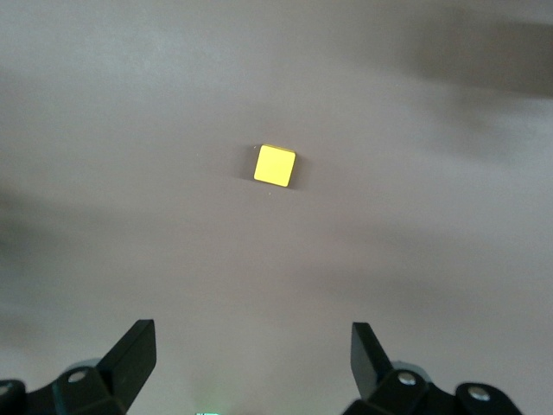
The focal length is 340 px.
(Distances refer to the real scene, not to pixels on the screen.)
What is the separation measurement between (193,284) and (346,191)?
302 mm

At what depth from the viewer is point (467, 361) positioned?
0.60 meters

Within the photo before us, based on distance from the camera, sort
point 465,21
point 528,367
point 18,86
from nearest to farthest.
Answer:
1. point 465,21
2. point 18,86
3. point 528,367

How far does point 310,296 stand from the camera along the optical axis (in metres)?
0.57

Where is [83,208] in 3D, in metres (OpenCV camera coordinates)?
(-0.322, 0.000, 0.547)

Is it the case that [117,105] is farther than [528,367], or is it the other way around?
[528,367]

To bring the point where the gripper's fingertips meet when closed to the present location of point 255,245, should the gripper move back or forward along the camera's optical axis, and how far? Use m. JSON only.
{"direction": "forward", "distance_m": 0.392}

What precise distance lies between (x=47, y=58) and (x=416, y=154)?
57.7cm

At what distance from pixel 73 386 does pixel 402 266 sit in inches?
20.99

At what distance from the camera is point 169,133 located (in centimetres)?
51.6

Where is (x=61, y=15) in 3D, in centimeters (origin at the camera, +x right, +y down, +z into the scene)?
(-31.4, -27.9, 48.0)

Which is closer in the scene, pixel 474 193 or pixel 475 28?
pixel 475 28

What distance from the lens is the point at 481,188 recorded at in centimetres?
52.5

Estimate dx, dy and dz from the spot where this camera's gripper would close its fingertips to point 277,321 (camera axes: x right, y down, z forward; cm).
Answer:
(0.9, 13.8, 42.4)

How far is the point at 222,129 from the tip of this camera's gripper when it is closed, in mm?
401

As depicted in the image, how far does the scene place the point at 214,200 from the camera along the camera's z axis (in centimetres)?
53.9

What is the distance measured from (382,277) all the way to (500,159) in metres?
0.26

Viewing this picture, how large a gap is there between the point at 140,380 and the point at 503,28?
1.969 ft

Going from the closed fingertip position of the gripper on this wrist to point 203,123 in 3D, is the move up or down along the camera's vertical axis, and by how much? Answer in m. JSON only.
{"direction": "up", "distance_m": 0.191}

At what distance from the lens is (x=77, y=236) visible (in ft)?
1.83

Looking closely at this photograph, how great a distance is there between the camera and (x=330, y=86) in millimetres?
495

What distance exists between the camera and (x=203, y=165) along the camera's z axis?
0.53 metres

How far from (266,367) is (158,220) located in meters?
0.33

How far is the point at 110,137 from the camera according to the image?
20.42 inches

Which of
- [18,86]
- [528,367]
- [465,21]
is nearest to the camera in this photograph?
[465,21]

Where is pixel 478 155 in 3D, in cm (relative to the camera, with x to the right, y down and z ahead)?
(30.9, -8.3, 51.3)
